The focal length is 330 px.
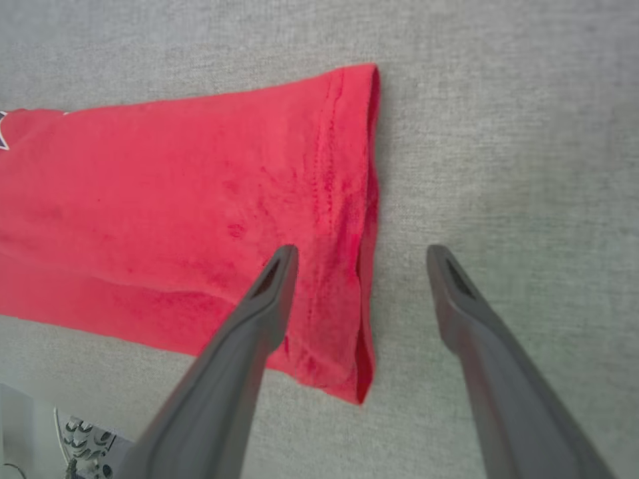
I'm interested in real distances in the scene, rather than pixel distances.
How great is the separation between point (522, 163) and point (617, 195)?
0.033m

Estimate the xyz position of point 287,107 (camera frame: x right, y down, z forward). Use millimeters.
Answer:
(-13, -54, 134)

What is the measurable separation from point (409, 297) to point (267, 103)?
100 mm

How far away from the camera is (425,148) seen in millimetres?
121

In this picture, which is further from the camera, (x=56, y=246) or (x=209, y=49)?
(x=56, y=246)

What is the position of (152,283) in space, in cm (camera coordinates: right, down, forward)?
(-8.6, 2.3, 17.9)

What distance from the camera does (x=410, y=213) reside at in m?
0.125

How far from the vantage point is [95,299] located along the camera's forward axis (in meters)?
0.212

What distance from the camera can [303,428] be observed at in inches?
6.11

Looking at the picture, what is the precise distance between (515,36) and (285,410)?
184mm

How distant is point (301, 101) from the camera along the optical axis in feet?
0.431

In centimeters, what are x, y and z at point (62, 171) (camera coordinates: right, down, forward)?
(-14.1, -3.8, 19.0)

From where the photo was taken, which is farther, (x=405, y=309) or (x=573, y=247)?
(x=405, y=309)

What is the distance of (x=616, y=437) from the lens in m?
0.101

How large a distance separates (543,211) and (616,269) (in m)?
0.031

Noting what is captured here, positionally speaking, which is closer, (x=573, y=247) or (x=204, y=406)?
(x=204, y=406)

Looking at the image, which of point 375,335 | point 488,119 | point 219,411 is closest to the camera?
point 219,411

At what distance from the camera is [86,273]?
0.664 ft

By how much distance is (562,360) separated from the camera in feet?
0.352

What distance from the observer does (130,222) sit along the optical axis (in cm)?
17.8

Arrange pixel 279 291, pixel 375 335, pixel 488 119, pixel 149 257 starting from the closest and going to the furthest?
1. pixel 279 291
2. pixel 488 119
3. pixel 375 335
4. pixel 149 257

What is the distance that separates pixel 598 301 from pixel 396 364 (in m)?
0.078

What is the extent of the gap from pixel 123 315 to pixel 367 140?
0.577 ft
